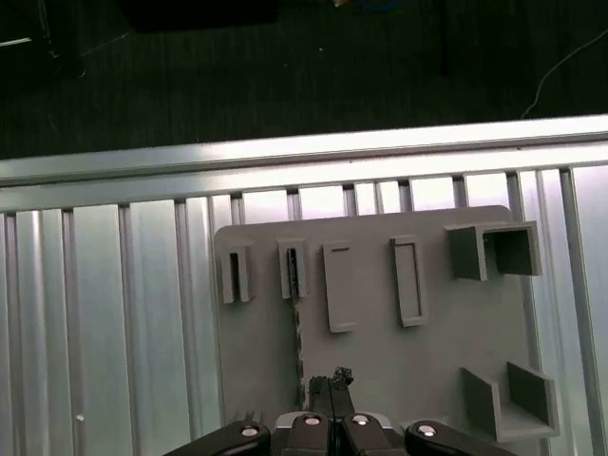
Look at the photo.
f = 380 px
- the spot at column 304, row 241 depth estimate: 24.3 cm
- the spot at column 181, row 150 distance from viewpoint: 26.4 cm
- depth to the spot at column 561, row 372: 26.4 cm
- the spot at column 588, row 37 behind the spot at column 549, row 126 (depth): 87.1 cm
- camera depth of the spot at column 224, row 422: 25.7 cm
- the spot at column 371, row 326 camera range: 25.5 cm
